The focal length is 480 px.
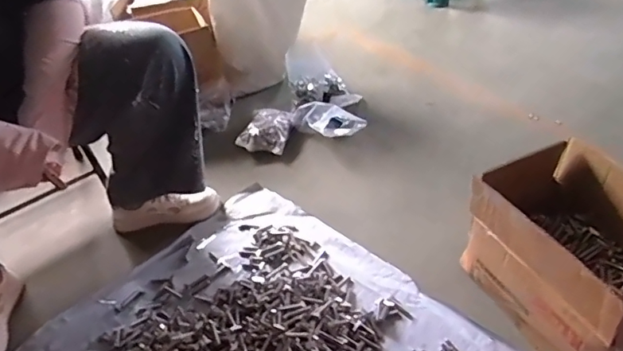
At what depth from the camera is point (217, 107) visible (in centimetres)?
167.6

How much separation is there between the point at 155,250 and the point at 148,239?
5.2cm

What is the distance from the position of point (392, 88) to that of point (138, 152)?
120.1 centimetres

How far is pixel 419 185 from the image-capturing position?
1.27 m

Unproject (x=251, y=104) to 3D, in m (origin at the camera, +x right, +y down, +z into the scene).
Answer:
(-0.211, -0.256, 1.786)

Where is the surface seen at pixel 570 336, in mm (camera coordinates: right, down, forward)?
(420, 262, 748)

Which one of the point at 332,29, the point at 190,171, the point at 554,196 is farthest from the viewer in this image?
the point at 332,29

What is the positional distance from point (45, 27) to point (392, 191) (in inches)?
32.94

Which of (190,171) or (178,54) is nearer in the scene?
(178,54)

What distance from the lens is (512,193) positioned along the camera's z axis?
92.8cm

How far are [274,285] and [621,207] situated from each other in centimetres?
70.3

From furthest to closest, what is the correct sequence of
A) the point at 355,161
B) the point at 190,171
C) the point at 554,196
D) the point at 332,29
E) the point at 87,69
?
the point at 332,29 → the point at 355,161 → the point at 190,171 → the point at 87,69 → the point at 554,196

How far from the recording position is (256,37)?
173.7cm

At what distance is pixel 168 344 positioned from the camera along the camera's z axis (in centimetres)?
90.9

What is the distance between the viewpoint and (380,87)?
2.05 m

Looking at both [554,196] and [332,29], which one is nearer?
[554,196]

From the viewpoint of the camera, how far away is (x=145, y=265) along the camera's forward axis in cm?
119.2

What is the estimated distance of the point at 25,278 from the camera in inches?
48.23

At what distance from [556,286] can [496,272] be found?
0.15 metres

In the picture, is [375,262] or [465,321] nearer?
[465,321]

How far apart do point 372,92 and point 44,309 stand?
56.69 inches

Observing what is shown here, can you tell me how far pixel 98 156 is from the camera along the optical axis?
1.33m

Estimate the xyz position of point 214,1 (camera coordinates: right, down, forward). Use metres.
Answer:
(-0.321, -0.583, 1.674)
